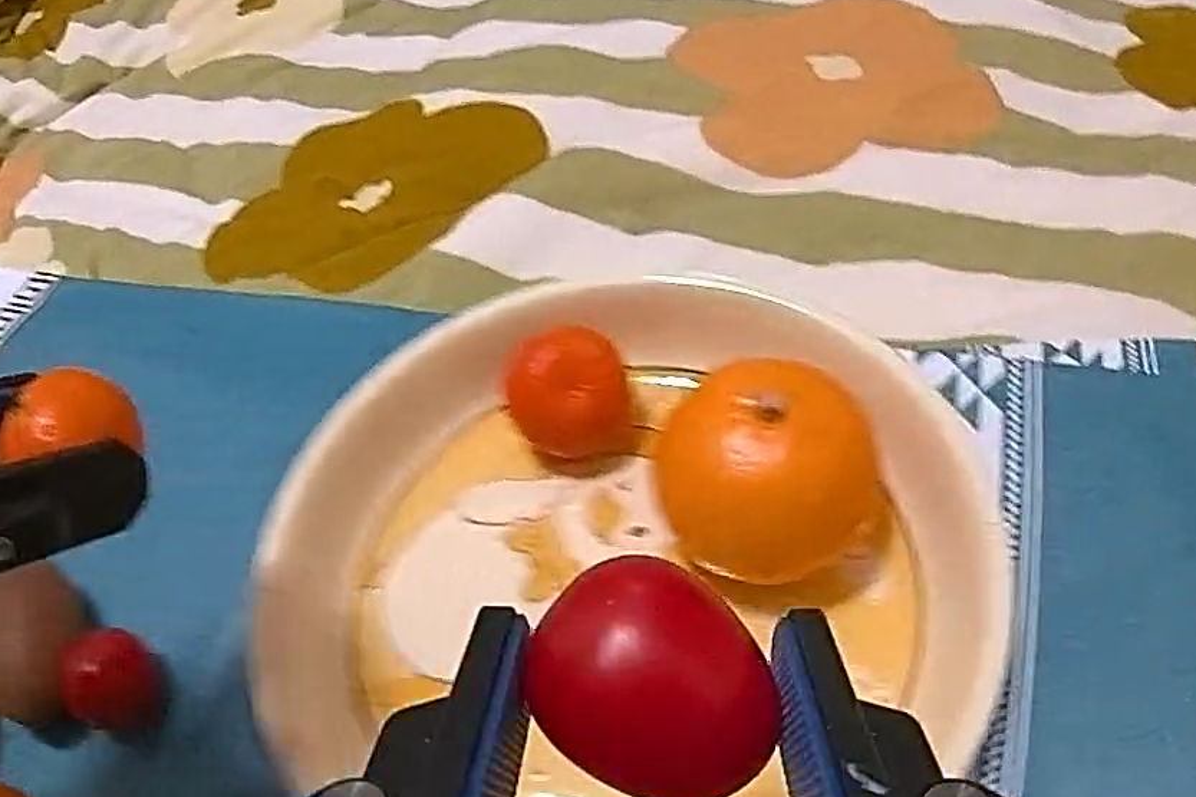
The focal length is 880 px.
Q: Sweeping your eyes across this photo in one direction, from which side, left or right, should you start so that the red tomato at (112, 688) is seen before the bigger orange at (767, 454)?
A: left
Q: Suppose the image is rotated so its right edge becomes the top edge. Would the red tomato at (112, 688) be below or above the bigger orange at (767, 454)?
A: below
